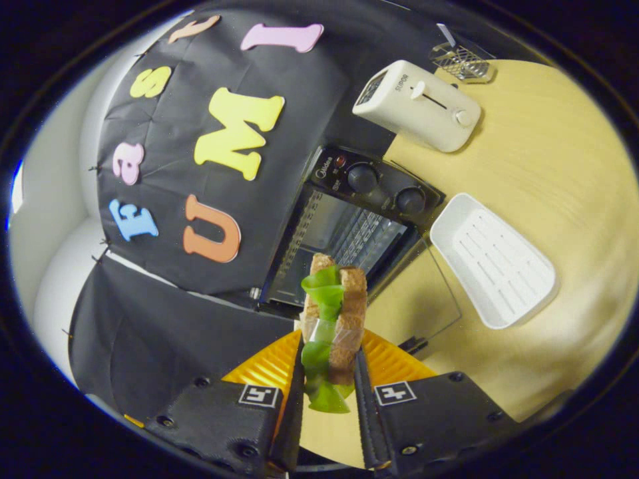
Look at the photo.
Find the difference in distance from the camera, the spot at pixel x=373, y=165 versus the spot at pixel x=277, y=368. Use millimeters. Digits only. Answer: 134
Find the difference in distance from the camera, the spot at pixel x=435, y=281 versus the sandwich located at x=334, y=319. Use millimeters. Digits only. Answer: 127
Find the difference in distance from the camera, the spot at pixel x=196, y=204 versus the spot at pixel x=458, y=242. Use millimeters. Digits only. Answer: 573
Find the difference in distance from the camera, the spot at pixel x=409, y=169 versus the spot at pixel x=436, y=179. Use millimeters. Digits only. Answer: 99
